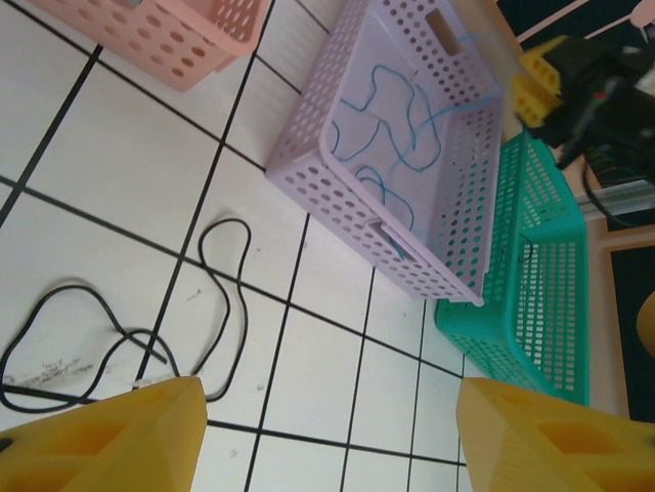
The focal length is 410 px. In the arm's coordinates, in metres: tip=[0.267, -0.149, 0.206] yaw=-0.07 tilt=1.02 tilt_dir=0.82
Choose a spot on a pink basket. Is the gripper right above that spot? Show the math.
Pink basket: at (178, 40)
Going straight down, the gripper lands at: (77, 371)
Gap right in the image: about 0.011 m
Gap up in the image: about 0.192 m
Image right, in the arm's axes = (cos(yaw), sin(yaw)) = (cos(-0.07), sin(-0.07)) = (0.998, -0.070)
Image up, in the arm's axes = (-sin(yaw), cos(yaw)) = (0.070, 0.998)
Move = gap right * image right + gap up * image up = 0.011 * (0.998, -0.070) + 0.192 * (0.070, 0.998) = (0.024, 0.191) m
Target = tip + move = (0.267, -0.149) + (0.024, 0.191) = (0.291, 0.042) m
Distance to move = sqrt(0.024^2 + 0.191^2) = 0.193 m
Lined up (within 0.02 m)? 0.193 >= 0.02, so no
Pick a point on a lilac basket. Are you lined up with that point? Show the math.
Lilac basket: at (387, 151)
Going straight down, the gripper lands at: (77, 371)
Gap right in the image: about 0.287 m
Gap up in the image: about 0.243 m
Image right, in the arm's axes = (cos(yaw), sin(yaw)) = (cos(-0.07), sin(-0.07)) = (0.998, -0.070)
Image up, in the arm's axes = (-sin(yaw), cos(yaw)) = (0.070, 0.998)
Move = gap right * image right + gap up * image up = 0.287 * (0.998, -0.070) + 0.243 * (0.070, 0.998) = (0.303, 0.222) m
Target = tip + move = (0.267, -0.149) + (0.303, 0.222) = (0.570, 0.073) m
Distance to move = sqrt(0.303^2 + 0.222^2) = 0.376 m
Lined up (within 0.02 m)? 0.376 >= 0.02, so no
